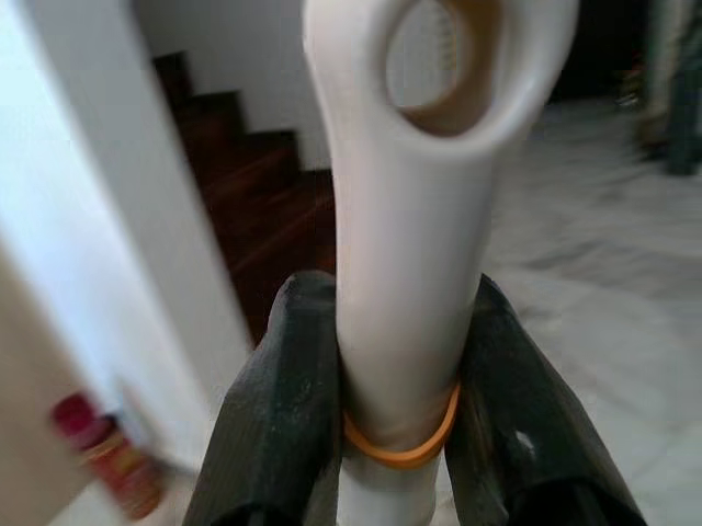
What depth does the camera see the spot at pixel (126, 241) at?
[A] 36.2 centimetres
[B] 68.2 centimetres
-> B
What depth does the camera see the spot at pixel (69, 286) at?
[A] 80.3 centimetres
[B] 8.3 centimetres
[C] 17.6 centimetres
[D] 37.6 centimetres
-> A
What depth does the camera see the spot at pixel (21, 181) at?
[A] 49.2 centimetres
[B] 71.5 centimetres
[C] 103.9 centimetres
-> B
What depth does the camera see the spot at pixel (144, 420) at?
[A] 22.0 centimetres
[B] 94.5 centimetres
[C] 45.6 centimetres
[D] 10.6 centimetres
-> B
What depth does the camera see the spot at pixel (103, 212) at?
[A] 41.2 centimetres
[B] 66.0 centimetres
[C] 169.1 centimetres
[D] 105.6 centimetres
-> B
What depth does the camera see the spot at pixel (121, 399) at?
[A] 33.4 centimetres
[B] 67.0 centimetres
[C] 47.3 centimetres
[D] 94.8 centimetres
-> D
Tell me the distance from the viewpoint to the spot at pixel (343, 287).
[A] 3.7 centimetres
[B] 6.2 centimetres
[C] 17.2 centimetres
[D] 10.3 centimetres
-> B
